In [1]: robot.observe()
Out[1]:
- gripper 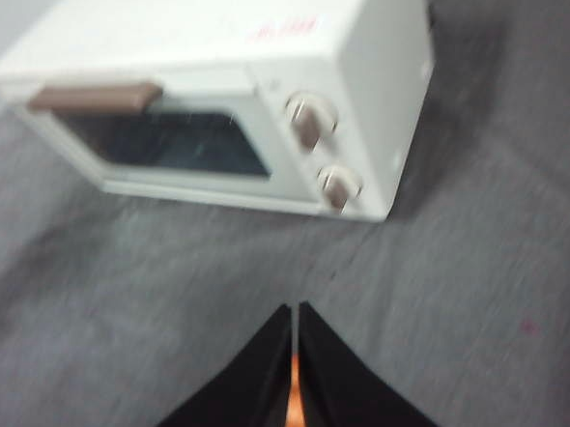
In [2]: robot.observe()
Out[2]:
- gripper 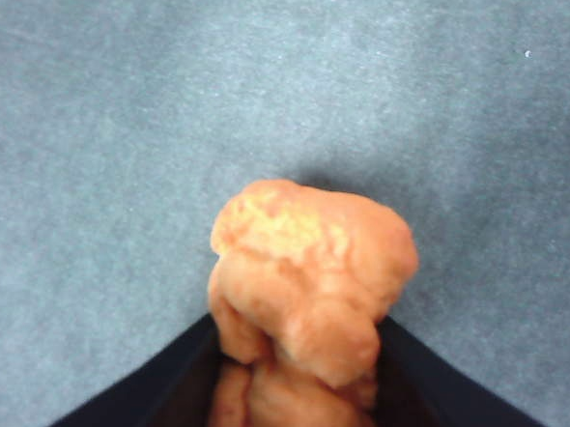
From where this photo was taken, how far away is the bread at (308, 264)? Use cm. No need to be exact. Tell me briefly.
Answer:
About 10 cm from the camera.
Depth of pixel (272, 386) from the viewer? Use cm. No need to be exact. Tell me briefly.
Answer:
Estimated at 9 cm.
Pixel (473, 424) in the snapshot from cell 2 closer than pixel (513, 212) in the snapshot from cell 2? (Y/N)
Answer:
Y.
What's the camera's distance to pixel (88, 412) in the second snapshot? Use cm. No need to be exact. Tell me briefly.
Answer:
Its depth is about 7 cm.
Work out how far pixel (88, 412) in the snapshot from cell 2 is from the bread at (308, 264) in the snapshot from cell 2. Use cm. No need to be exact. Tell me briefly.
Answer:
Roughly 5 cm.
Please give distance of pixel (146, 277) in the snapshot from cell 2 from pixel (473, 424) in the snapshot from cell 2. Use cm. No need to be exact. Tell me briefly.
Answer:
I get 11 cm.
